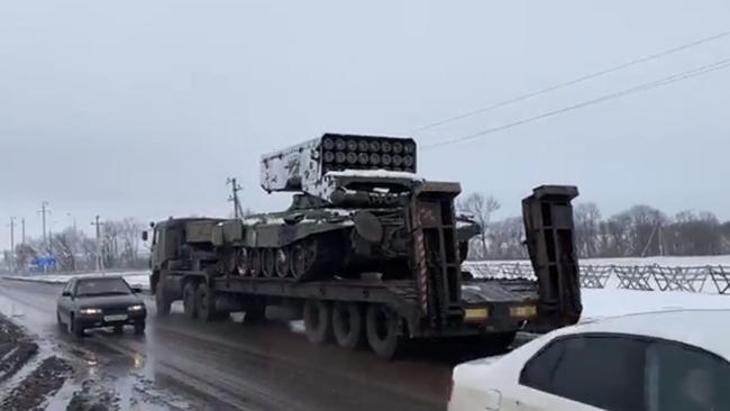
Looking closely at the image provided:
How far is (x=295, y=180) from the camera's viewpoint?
1766 cm

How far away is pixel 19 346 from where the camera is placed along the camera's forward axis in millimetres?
16172

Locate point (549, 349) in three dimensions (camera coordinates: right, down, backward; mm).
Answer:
(1009, 788, -4637)

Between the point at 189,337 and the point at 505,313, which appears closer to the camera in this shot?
the point at 505,313

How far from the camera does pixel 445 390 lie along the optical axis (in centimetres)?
1005

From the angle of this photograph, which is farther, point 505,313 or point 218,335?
point 218,335

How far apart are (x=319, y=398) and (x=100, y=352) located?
686 cm

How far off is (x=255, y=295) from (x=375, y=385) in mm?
9654

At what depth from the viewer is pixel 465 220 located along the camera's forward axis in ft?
50.2

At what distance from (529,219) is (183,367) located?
5577 millimetres

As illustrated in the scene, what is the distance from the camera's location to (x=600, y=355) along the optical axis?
427 centimetres

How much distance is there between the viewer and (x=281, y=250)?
16.6 meters

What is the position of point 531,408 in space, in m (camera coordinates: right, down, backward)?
(0.88, 1.07, -4.47)

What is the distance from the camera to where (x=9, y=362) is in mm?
13688

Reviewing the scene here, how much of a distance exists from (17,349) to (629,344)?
1391 cm

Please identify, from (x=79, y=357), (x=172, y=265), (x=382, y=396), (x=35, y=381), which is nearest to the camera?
(x=382, y=396)

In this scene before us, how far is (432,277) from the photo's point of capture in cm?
1155

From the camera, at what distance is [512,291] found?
12.6m

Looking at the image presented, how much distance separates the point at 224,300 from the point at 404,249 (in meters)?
8.12

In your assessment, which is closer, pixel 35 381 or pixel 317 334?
pixel 35 381

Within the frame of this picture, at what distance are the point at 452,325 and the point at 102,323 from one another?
9345 millimetres

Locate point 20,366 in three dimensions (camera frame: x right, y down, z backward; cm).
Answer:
(-538, 252, -1327)

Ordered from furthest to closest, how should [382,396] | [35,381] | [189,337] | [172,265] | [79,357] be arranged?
1. [172,265]
2. [189,337]
3. [79,357]
4. [35,381]
5. [382,396]
